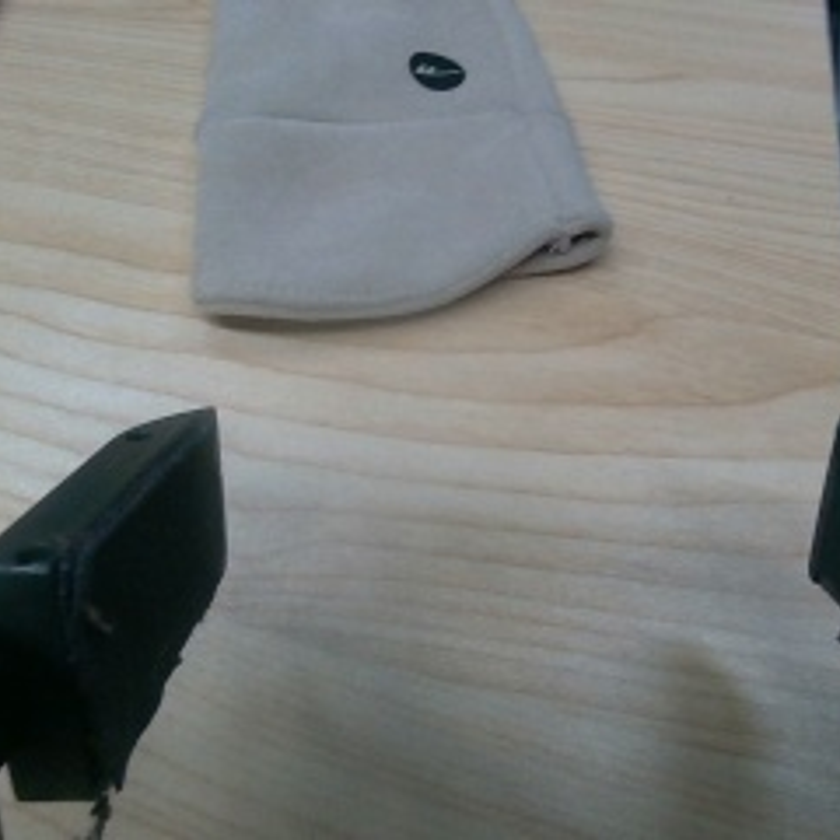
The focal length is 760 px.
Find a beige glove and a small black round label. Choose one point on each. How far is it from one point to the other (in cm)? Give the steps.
Beige glove: at (397, 187), depth ≈ 16.4 cm
Small black round label: at (435, 71), depth ≈ 18.9 cm
Difference in the image plane ≈ 3.7 cm
Depth difference = 18.9 - 16.4 = 2.5 cm
Distance = √(difference in the image plane² + depth difference²) = √(3.7² + 2.5²) = 4.5 cm
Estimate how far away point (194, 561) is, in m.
0.09
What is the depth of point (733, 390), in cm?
14.4
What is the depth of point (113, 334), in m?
0.15
